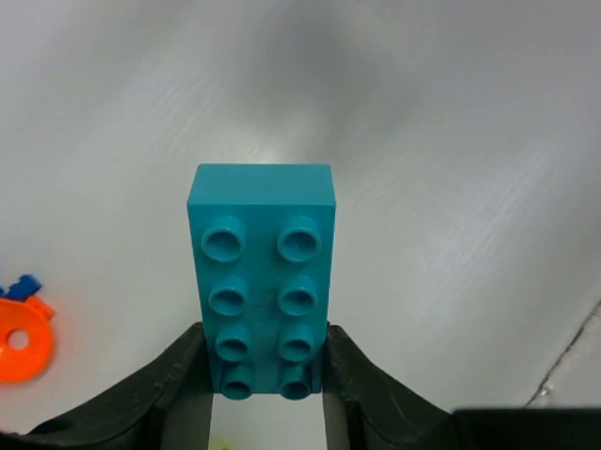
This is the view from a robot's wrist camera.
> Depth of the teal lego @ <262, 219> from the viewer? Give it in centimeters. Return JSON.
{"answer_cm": 10.2}
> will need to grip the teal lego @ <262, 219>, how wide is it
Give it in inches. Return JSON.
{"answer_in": 1.2}
